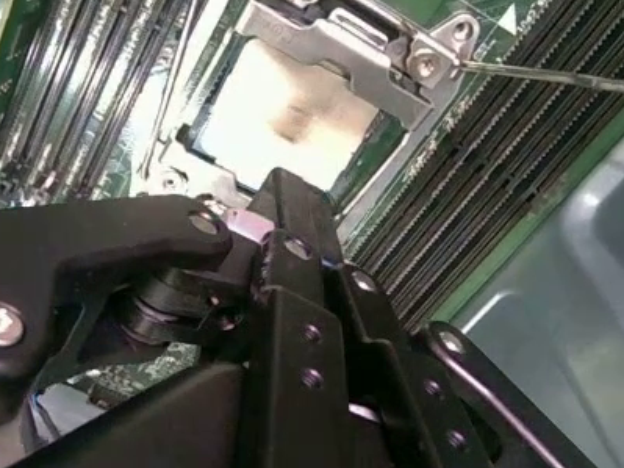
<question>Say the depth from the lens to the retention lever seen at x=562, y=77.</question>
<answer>approx. 7.4 in</answer>
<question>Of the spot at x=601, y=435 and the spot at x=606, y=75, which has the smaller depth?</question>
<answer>the spot at x=601, y=435</answer>
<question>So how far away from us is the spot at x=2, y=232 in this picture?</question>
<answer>approx. 3.2 in</answer>
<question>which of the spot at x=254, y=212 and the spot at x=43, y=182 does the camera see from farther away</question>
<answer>the spot at x=43, y=182</answer>
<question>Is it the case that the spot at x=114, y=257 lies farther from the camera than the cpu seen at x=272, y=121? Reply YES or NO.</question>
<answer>NO</answer>
